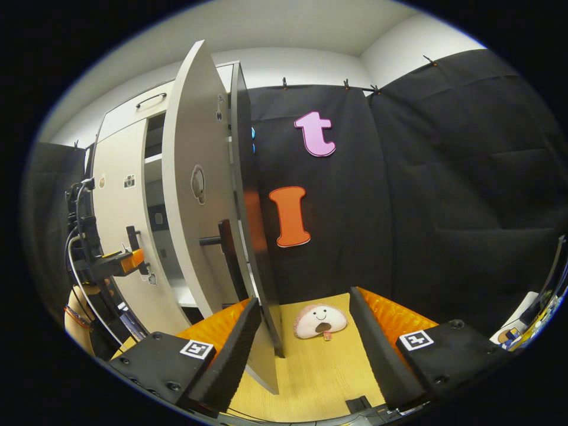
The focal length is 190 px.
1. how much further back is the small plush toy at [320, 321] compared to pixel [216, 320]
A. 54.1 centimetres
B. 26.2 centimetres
A.
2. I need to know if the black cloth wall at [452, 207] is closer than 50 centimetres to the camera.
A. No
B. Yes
A.
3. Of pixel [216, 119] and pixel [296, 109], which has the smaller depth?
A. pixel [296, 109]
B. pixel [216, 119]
B.
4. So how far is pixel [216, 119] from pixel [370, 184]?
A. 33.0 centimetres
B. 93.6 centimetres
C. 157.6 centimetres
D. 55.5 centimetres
B.
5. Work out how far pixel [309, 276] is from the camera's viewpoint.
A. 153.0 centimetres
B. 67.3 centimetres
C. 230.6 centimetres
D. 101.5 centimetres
D.
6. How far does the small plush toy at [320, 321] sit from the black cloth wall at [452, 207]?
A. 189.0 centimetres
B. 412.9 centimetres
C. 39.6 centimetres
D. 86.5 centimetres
D.
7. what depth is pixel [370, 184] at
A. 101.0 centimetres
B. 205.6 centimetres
A.
